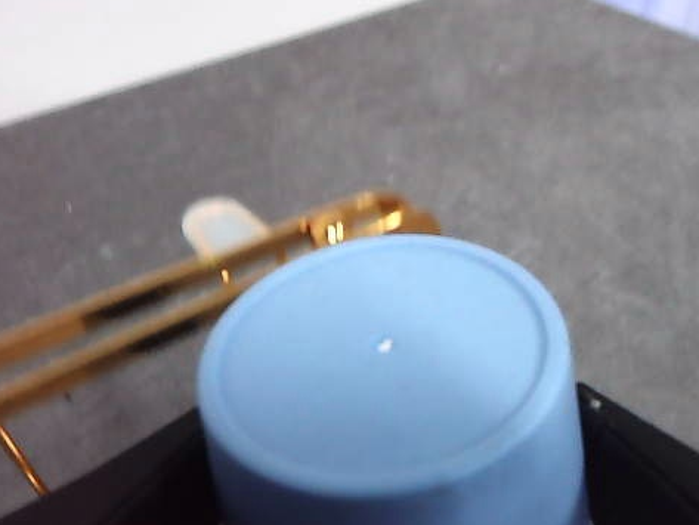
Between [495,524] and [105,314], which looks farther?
[105,314]

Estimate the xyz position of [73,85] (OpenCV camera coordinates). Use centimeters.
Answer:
(-21.4, -13.8, 54.9)

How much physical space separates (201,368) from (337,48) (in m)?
0.564

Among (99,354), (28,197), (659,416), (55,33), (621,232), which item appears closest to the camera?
(99,354)

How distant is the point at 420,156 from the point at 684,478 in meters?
0.410

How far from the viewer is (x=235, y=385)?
9.3 centimetres

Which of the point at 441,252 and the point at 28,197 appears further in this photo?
the point at 28,197

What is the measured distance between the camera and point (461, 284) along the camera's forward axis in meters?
0.102

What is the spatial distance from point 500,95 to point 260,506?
509 mm

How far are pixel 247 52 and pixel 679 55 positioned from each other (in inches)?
15.24

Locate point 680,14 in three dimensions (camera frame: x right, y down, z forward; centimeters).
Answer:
(50.2, -37.7, 99.2)

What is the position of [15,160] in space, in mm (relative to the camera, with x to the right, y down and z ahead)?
(-235, -72, 499)

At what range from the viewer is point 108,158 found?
49.5cm

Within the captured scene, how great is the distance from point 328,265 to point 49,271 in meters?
0.342

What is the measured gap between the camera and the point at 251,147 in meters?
0.502

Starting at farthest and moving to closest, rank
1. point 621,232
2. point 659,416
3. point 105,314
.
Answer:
point 621,232, point 659,416, point 105,314

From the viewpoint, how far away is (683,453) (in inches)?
3.80

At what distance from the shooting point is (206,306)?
146 mm

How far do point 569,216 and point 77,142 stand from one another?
35.7 centimetres

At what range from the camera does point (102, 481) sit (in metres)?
0.096

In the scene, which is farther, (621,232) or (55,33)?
(55,33)

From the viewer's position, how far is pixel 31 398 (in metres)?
0.127

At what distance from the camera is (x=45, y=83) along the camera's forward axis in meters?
0.536
